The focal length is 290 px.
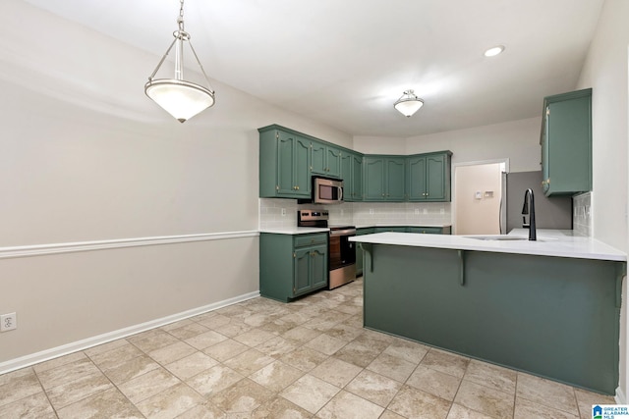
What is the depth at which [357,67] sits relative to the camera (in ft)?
10.2

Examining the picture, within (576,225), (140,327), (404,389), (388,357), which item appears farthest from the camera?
(576,225)

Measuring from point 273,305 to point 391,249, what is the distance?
168 cm

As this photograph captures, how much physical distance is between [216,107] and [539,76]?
12.1ft

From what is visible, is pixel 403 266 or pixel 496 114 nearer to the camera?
pixel 403 266

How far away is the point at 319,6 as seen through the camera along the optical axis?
2.19 m

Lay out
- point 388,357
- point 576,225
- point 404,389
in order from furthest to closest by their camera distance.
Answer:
1. point 576,225
2. point 388,357
3. point 404,389

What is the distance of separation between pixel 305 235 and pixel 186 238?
1.41 m

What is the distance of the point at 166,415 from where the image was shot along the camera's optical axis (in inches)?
63.9

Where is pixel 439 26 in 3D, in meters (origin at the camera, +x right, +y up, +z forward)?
(1.04, 1.51, 2.42)

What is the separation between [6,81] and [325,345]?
3.09 meters

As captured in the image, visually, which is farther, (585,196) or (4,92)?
(585,196)

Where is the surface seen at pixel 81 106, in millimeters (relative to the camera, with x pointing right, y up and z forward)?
(-1922, 850, 2408)

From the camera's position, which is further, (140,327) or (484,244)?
(140,327)

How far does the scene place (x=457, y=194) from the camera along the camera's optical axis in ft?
19.9

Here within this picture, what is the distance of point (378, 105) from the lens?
13.9 feet

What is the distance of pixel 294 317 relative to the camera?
3.13 metres

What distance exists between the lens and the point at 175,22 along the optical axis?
7.89 ft

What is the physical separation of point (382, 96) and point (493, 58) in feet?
4.34

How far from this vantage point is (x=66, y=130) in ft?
7.66

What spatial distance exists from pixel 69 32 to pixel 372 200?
468 centimetres

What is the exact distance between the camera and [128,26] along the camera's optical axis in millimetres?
2449

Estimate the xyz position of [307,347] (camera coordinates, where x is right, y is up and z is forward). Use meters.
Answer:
(-0.06, -1.15, 2.43)
